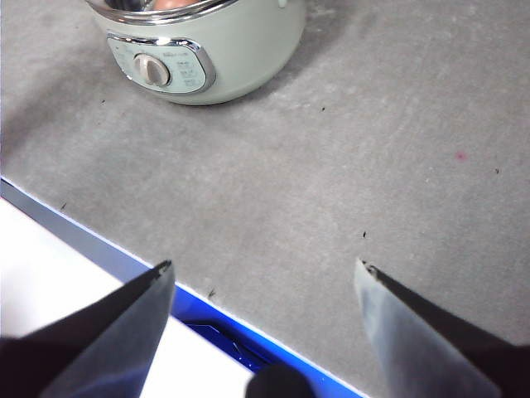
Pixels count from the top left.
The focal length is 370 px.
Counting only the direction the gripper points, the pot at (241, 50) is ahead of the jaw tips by 32 cm.
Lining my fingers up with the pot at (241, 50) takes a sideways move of 3 cm to the left.
